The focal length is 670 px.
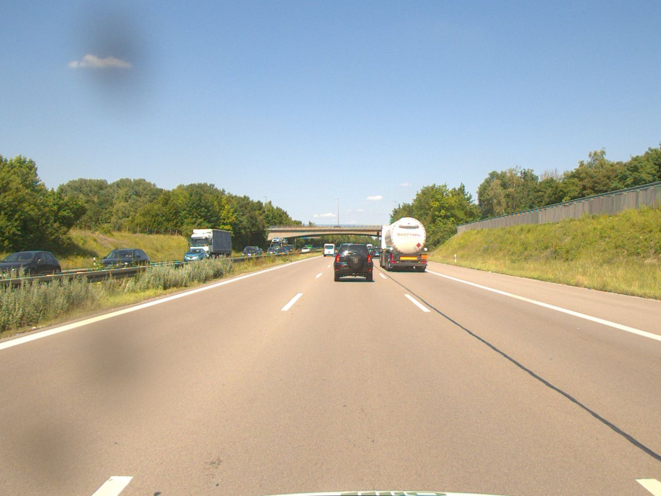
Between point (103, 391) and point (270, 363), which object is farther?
point (270, 363)

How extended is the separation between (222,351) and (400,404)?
402 centimetres

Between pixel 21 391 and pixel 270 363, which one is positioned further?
pixel 270 363

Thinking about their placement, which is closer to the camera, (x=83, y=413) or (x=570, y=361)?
(x=83, y=413)

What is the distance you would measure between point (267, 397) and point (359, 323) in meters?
6.65

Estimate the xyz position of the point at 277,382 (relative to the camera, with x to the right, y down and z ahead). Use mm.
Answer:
(-599, 1461, 7617)

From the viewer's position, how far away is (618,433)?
548cm

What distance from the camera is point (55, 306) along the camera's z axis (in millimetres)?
14479

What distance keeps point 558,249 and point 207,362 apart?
4167 cm

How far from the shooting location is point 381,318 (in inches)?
569

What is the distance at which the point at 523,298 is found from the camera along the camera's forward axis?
2079 cm

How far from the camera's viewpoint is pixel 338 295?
2134cm

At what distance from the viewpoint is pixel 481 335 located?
11.9 meters

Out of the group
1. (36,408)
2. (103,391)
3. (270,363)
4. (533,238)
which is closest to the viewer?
(36,408)

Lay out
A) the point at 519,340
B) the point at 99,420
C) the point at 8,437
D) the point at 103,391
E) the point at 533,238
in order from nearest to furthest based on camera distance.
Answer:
the point at 8,437 → the point at 99,420 → the point at 103,391 → the point at 519,340 → the point at 533,238

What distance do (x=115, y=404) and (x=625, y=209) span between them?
43578 mm

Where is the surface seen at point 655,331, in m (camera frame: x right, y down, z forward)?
(6.17, 1.52, 12.45)

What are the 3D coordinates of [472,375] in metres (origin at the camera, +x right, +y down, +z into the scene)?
(1.71, 1.47, 8.01)

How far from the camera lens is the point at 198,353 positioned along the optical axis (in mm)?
9658

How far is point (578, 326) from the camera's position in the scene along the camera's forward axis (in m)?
13.3

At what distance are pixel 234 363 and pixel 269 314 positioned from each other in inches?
250

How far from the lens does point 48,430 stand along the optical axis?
5.66m

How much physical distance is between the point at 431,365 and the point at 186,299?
12185 millimetres
